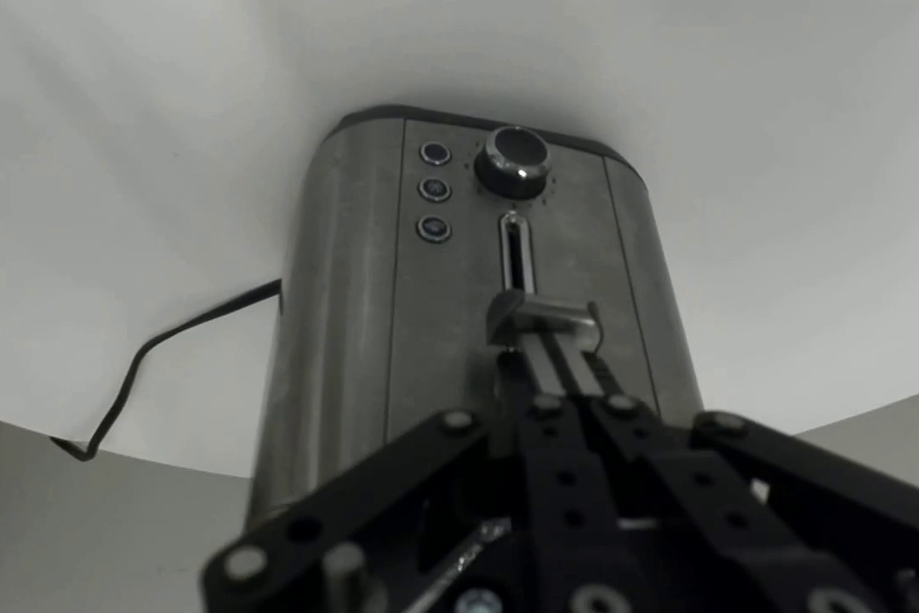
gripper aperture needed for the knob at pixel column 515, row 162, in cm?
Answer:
Around 2.6 cm
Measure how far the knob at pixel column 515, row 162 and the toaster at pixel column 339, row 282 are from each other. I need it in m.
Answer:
Around 0.077 m
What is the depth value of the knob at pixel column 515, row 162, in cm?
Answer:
Around 22.1 cm
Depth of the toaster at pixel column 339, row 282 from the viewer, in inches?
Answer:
Around 7.8 in
